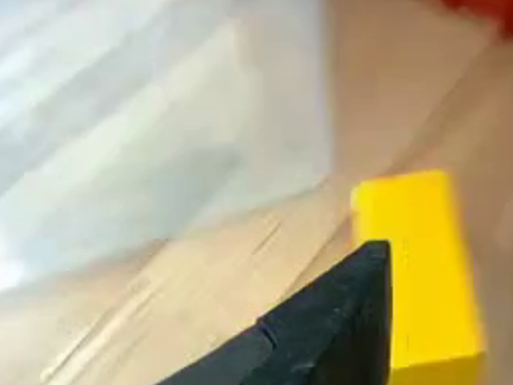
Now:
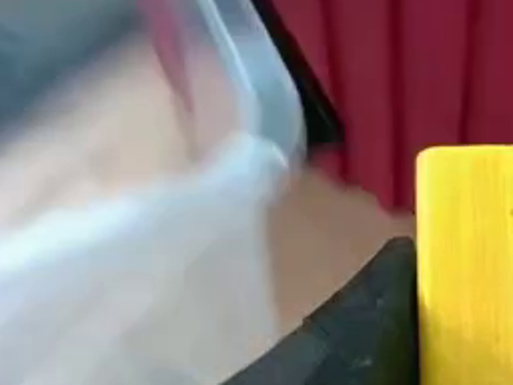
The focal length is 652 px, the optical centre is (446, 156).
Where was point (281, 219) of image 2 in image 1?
[330, 17]
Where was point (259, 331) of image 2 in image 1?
[308, 117]
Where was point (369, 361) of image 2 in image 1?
on the gripper
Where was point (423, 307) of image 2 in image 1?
moved
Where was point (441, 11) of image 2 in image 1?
out of view
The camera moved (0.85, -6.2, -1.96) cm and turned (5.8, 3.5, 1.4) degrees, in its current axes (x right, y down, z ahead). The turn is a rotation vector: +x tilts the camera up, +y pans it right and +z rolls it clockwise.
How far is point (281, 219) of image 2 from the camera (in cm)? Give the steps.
Same point in image 1: (330, 17)
Lens distortion: small
Corrected for the turn = (330, 17) rotated by (-5.8, -3.5, -1.4) degrees = (288, 87)
Disparity in y = 87 - 219 = -132 px
Pixels from centre = 87 - 156 = -69 px
Depth = (focal length · move down - pixels from centre · move ahead) / disparity = (652 · (-6.2) - (-69) · (-1.96)) / (-132) = (-4042.4 - 135.24) / (-132) = -4177.64 / (-132) = 31.6 cm
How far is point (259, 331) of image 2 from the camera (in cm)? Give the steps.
Same point in image 1: (308, 117)
Lens distortion: small
Corrected for the turn = (308, 117) rotated by (-5.8, -3.5, -1.4) degrees = (266, 187)
Disparity in y = 187 - 331 = -144 px
Pixels from centre = 187 - 156 = 31 px
Depth = (focal length · move down - pixels from centre · move ahead) / disparity = (652 · (-6.2) - 31 · (-1.96)) / (-144) = (-4042.4 - (-60.76)) / (-144) = -3981.64 / (-144) = 27.7 cm
